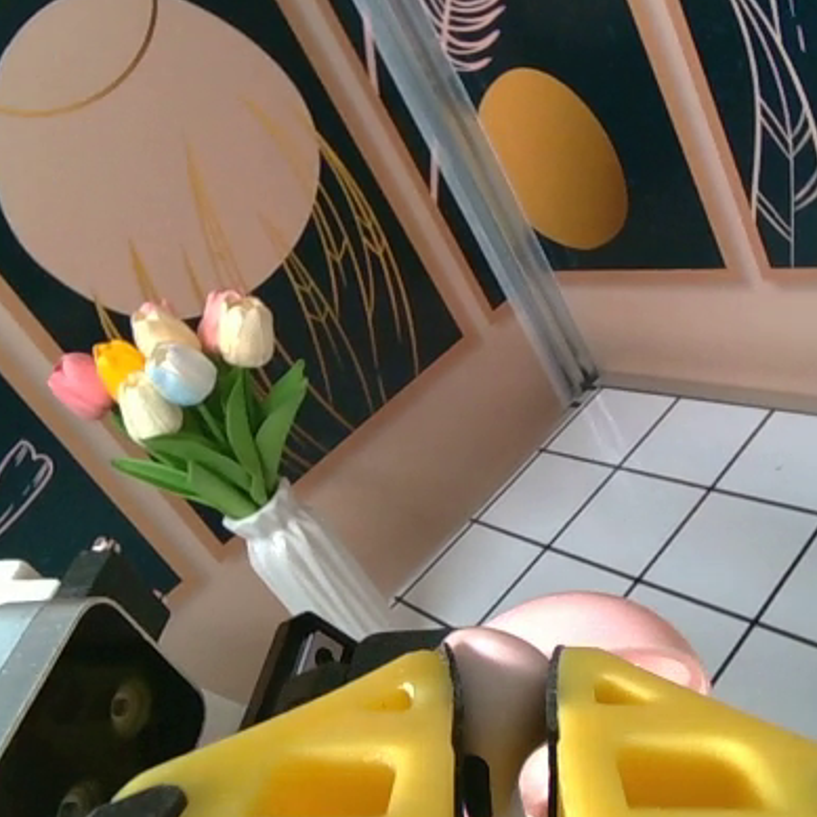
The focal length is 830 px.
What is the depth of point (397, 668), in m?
0.084
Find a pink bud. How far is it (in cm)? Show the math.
Location: (76, 385)
Endpoints: (59, 363), (107, 410)
Apparent span = sqrt((107 - 59)**2 + (410 - 363)**2) = 67 px
Actual span ~ 4.1 cm
Depth = focal length * actual span / apparent span = 830 * 4.1 / 67 = 50.8 cm
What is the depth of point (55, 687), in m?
0.130
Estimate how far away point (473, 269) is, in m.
0.843
